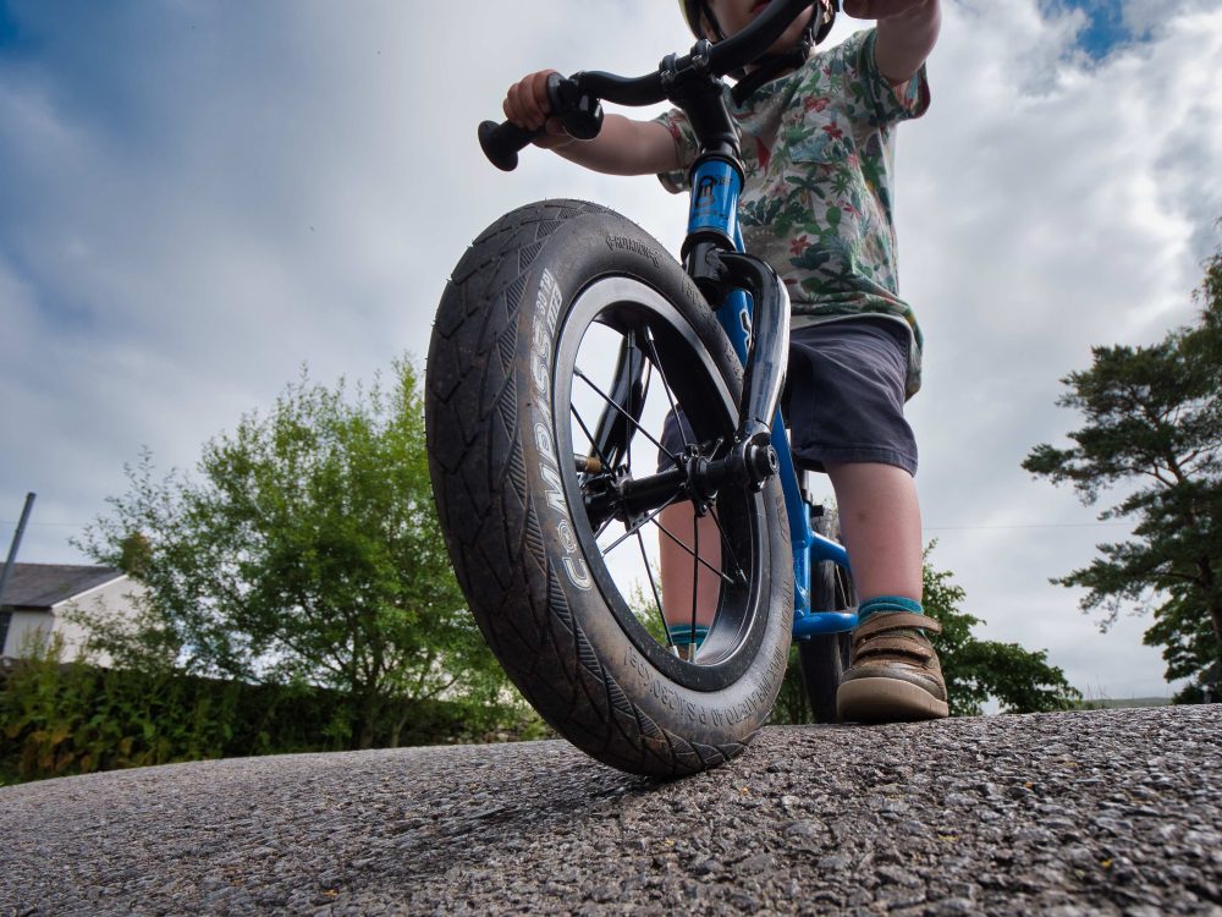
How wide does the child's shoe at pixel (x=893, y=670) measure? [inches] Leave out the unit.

2.7

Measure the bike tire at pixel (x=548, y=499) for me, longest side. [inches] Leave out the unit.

11.2

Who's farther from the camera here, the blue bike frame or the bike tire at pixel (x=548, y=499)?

blue bike frame

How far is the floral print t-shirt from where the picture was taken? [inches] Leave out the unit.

32.3

